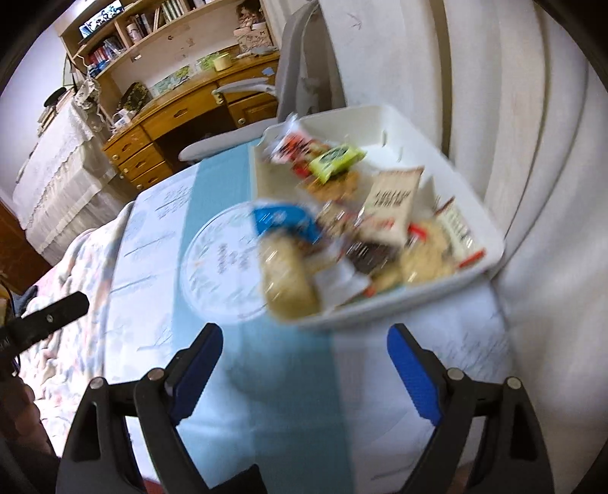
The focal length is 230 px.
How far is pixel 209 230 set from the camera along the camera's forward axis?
0.375 m

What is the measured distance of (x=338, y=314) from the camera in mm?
179

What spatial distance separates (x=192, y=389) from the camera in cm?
7.2

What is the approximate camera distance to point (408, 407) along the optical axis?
19.9cm

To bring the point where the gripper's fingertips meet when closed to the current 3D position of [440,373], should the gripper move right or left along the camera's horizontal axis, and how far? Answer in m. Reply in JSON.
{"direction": "right", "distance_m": 0.050}

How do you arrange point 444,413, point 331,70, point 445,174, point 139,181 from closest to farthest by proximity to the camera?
point 444,413
point 445,174
point 331,70
point 139,181

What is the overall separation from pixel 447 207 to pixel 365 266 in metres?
0.135

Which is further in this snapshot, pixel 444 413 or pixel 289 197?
pixel 289 197

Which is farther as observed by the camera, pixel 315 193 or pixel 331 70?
pixel 331 70

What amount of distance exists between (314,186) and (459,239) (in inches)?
8.09

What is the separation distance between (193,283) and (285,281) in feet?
0.671

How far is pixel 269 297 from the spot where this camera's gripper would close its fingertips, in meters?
0.077

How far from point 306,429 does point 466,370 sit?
196mm

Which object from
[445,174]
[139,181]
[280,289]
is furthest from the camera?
[139,181]

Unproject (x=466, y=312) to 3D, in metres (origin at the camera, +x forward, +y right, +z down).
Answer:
(0.229, 0.197, 0.063)

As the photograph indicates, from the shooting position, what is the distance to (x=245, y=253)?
1.101 ft

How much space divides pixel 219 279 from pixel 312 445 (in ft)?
0.835

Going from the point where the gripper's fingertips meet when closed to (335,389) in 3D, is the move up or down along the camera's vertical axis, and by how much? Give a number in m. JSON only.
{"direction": "down", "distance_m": 0.105}

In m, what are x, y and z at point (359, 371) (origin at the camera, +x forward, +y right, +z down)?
(0.231, 0.060, 0.121)

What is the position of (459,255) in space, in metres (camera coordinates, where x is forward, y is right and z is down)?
(0.226, 0.178, -0.006)

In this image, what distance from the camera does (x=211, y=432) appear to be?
0.221 m

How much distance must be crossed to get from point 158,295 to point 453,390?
0.410 m

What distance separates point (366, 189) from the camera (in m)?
0.286

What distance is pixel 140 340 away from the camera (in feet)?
0.994

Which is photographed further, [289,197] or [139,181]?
[139,181]

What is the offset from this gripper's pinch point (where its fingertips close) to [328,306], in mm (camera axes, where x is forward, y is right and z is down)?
(103, 23, 9)

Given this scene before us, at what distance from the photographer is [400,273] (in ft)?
0.751
